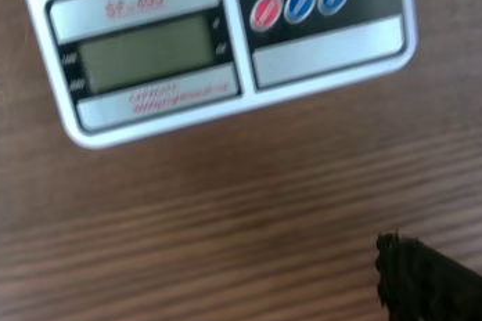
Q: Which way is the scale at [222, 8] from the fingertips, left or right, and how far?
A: 1.7 cm to the right.
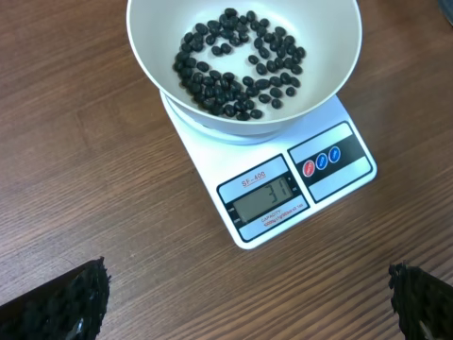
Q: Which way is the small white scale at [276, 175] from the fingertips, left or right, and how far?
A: 1.8 cm to the right.
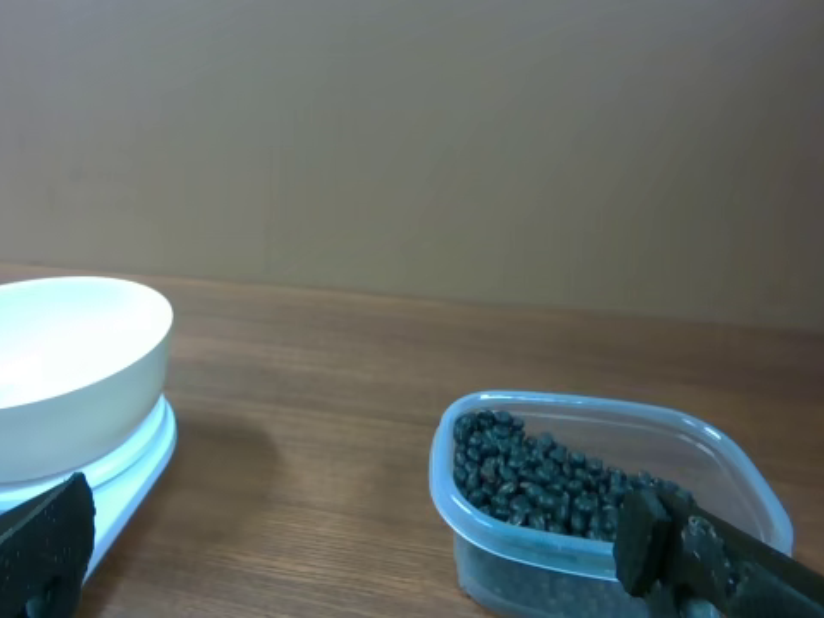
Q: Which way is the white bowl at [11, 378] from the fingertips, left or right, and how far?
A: 24.6 cm to the left.
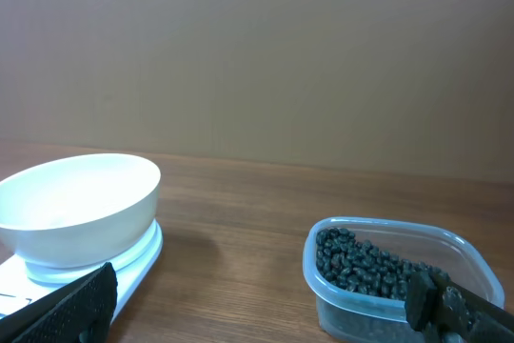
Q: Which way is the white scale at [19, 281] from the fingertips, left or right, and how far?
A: 24.9 cm to the left.
